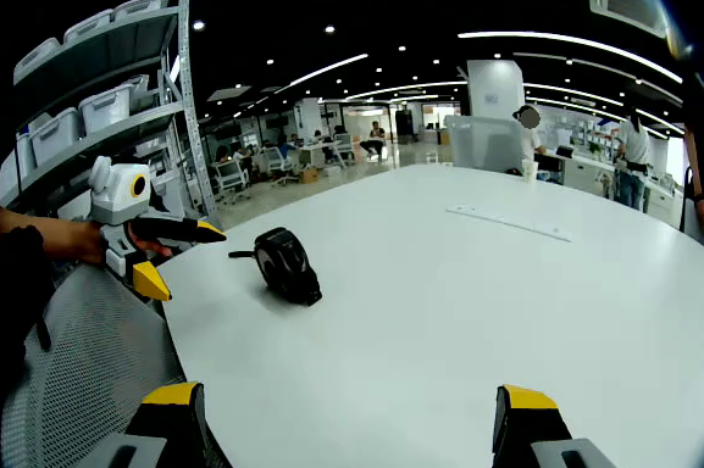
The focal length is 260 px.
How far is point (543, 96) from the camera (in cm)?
387.9
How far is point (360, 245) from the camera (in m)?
0.440
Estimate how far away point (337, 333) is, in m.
0.266
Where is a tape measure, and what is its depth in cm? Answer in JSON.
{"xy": [286, 263], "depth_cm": 30.3}
